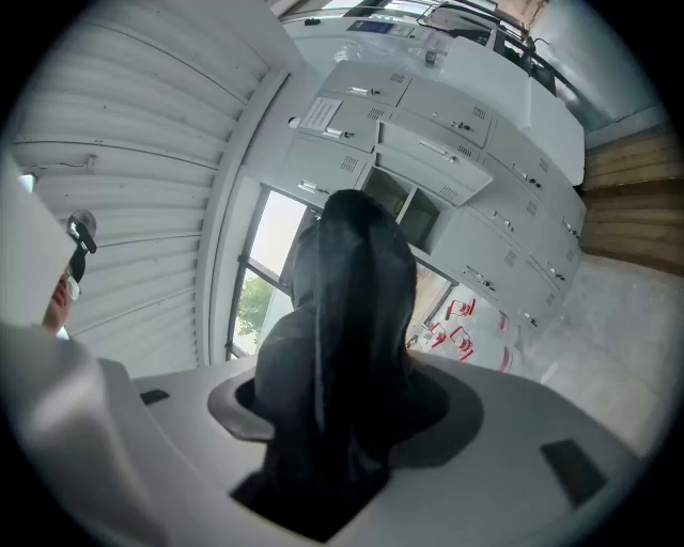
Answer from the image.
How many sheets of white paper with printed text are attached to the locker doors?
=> There is one sheet of paper.
Compute the depth of the spot at (373, 269) in camera coordinates. Give it in metres. A rough figure will do.
=> 0.07 m
Could you check if the spot at (379, 155) is closer to the camera than 0.3 m?
=> No
Can you tell how far the point at (346, 299) is from the camera in metres? A rough figure will do.
=> 0.06 m
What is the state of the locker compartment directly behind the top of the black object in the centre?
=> Open
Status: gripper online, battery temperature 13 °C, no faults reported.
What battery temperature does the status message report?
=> 13 °C
Under 5 m from the camera, the spot at (248, 285)?
=> Yes
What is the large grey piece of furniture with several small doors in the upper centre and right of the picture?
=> A set of lockers
